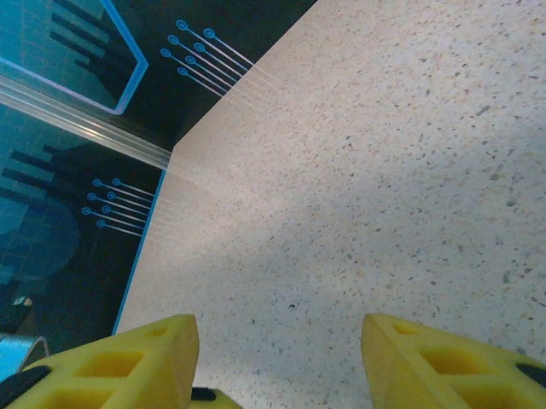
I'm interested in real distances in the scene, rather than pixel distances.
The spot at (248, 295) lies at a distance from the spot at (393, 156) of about 7 inches.
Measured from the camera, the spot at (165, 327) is 3 inches away.
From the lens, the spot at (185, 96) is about 26 inches away.
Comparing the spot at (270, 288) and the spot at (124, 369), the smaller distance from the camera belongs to the spot at (124, 369).
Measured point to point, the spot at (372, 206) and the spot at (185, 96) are 22 inches apart.
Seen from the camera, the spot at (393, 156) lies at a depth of 9 inches.
